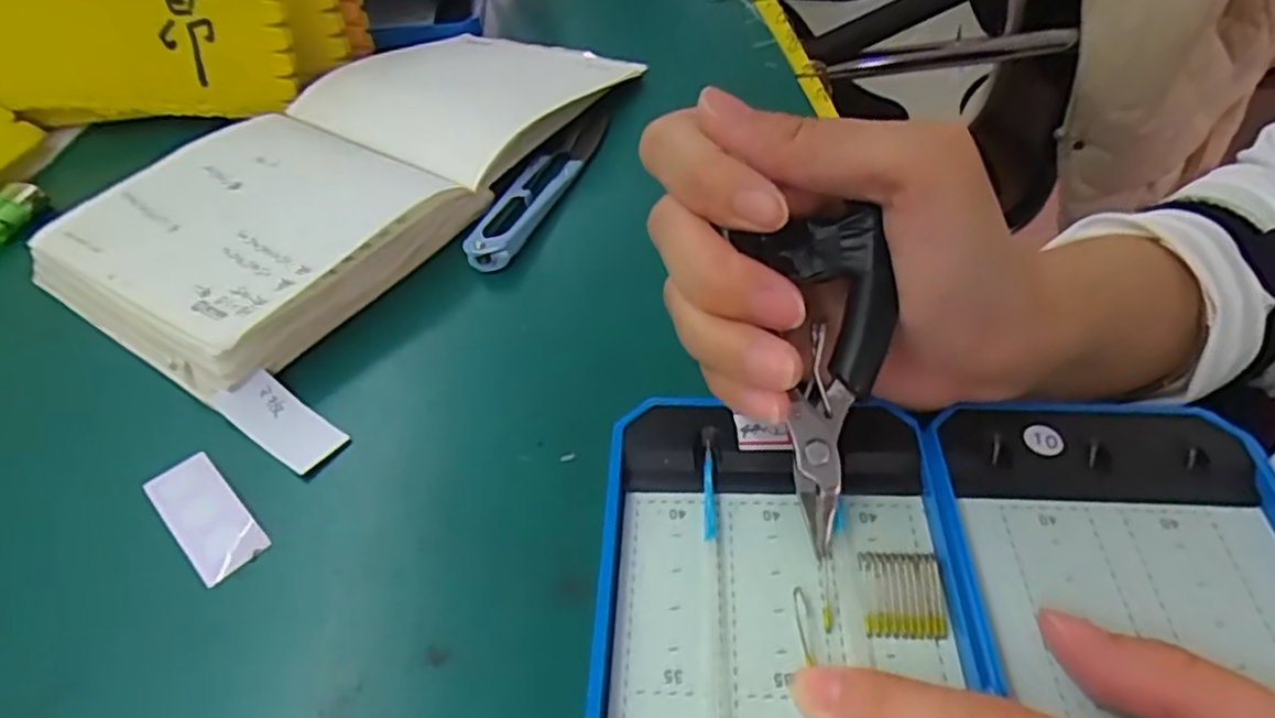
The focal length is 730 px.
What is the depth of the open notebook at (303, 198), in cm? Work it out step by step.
Edges: (134, 352), (642, 64)
Real span ≈ 25.5 cm
Span in the image = sqrt((642 - 134)^2 + (352 - 64)^2) = 584 px
Distance = focal length * real span / span in the image = 730 * 25.5 / 584 = 31.9 cm
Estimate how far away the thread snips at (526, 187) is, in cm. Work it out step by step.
Edges: (606, 102), (473, 268)
Real span ≈ 9.1 cm
Span in the image = sqrt((606 - 473)^2 + (268 - 102)^2) = 213 px
Distance = focal length * real span / span in the image = 730 * 9.1 / 213 = 31.2 cm
